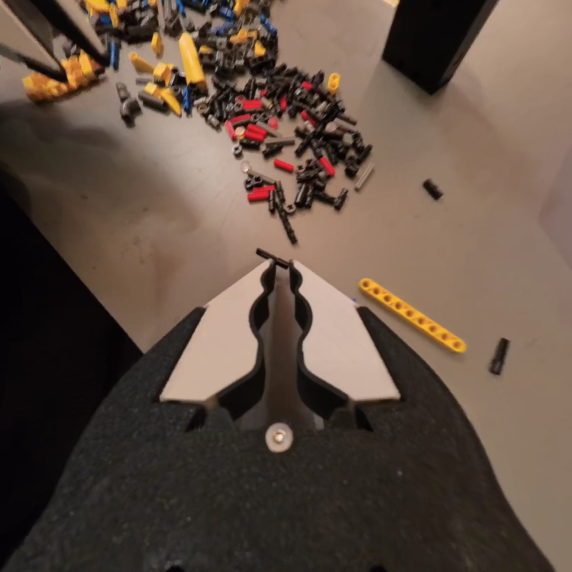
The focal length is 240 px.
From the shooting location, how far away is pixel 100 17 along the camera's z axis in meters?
0.217

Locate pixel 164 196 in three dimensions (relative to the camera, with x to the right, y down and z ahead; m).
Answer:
(-0.092, -0.068, 0.182)

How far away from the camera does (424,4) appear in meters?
0.160

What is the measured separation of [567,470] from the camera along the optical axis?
134mm

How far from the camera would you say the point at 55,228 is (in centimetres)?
17.9

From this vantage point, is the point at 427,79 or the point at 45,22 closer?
the point at 45,22

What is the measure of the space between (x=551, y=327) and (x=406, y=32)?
23.0 cm

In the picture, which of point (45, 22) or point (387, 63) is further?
point (387, 63)

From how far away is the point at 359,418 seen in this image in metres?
0.062

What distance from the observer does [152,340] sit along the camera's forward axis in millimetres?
158

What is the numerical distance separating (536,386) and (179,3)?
1.344ft

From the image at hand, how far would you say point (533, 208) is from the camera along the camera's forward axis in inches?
6.68

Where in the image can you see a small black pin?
[268, 256]

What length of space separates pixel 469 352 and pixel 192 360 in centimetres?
16.4

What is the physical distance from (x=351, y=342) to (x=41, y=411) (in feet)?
0.668

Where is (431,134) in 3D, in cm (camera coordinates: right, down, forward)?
(11.3, -11.8, 18.6)

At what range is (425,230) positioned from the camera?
169mm

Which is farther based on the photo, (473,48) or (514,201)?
(473,48)

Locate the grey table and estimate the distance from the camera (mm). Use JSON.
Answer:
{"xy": [464, 247], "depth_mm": 165}
